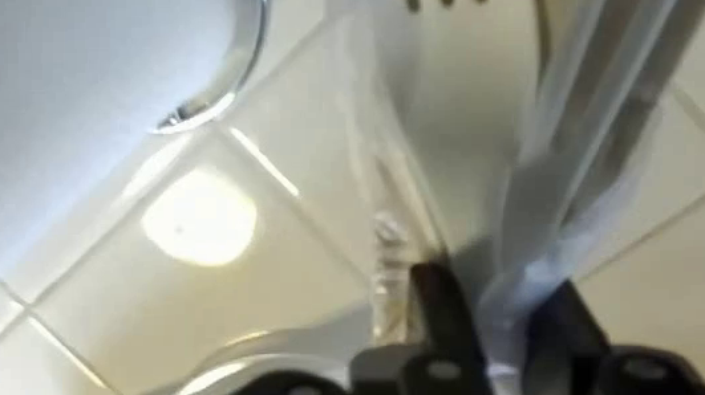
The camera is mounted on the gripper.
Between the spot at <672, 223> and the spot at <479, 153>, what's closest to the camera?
The spot at <479, 153>

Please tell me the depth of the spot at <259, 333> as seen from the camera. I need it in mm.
Roughly 469mm

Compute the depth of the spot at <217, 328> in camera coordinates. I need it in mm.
Roughly 473mm

